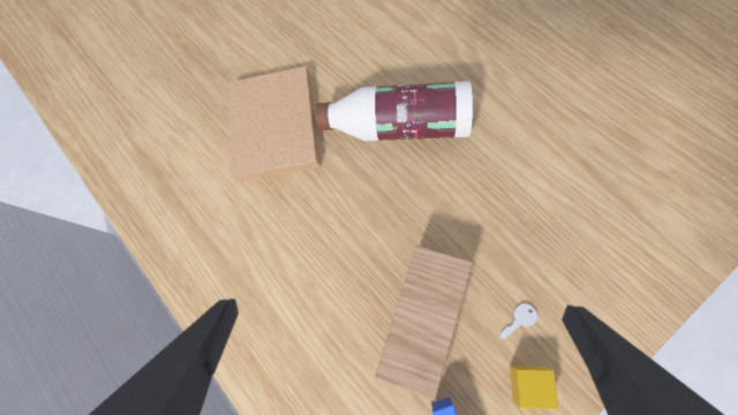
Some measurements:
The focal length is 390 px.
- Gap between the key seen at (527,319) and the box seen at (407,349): 4.4 cm
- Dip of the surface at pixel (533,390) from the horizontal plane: 0°
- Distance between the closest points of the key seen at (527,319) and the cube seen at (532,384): 2.4 cm
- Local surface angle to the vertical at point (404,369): 90°
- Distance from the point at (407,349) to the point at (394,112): 22.5 cm
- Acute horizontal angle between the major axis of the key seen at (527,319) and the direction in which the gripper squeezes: 40°
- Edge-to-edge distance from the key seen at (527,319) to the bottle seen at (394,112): 17.5 cm
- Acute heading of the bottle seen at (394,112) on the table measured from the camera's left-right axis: 1°
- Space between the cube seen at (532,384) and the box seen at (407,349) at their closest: 5.9 cm
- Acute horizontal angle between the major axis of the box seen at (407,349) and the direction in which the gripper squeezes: 72°
